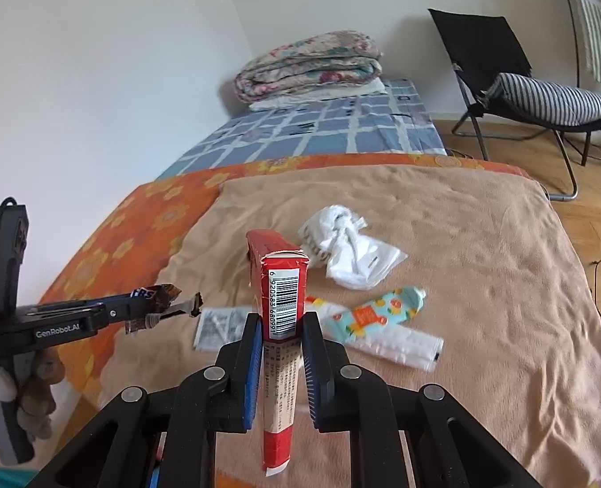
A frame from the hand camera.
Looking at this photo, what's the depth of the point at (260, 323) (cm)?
10.7 cm
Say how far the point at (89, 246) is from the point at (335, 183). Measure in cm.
70.4 cm
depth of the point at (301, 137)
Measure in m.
0.817 m
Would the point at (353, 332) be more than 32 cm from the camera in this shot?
no
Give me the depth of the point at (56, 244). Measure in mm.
567 mm
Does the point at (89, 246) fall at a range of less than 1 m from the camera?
yes
